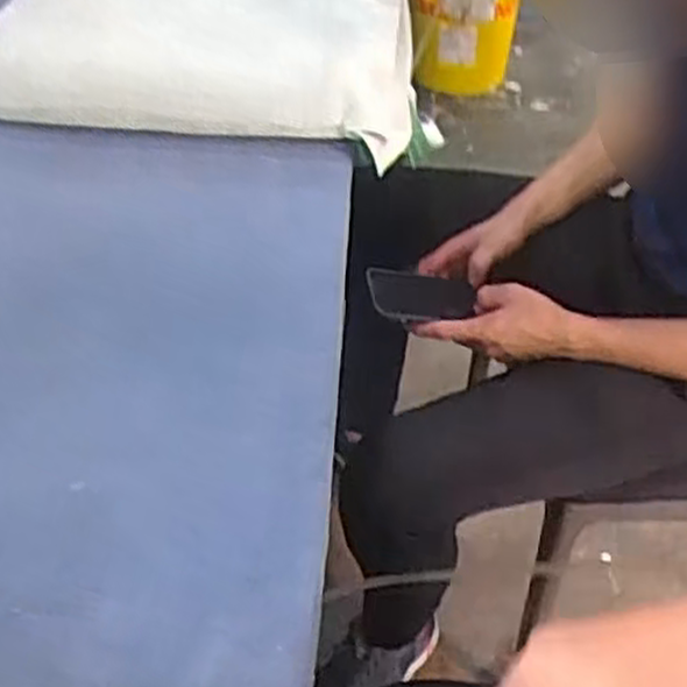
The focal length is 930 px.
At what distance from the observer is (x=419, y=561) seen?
0.981m

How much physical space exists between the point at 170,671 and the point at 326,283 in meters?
0.361

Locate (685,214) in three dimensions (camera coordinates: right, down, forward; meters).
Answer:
(0.336, -0.126, 0.921)

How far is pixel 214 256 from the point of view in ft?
2.526

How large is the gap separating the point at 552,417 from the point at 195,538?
19.43 inches

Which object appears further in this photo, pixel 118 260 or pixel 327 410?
pixel 118 260

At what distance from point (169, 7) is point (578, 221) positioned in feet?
1.792

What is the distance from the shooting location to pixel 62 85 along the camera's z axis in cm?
91.4

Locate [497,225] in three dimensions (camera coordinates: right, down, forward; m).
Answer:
(0.189, -0.144, 1.145)

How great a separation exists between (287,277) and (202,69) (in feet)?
0.954

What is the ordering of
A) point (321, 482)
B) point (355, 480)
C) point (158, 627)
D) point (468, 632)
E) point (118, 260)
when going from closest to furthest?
1. point (158, 627)
2. point (321, 482)
3. point (118, 260)
4. point (355, 480)
5. point (468, 632)

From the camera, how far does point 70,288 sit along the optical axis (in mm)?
726

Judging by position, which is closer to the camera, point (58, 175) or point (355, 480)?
point (58, 175)

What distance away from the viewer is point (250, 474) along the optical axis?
606mm

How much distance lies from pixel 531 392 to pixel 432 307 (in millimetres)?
163

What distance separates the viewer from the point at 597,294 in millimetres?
1168

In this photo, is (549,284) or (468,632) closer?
(549,284)

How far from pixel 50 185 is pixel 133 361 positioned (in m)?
0.253

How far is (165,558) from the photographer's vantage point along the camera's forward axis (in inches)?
21.90

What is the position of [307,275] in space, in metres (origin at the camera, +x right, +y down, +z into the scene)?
(-0.029, -0.056, 0.772)

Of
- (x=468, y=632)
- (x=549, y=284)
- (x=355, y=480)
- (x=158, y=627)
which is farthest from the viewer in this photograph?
(x=468, y=632)

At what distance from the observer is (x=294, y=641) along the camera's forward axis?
51.0 cm

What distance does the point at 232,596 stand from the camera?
20.92 inches
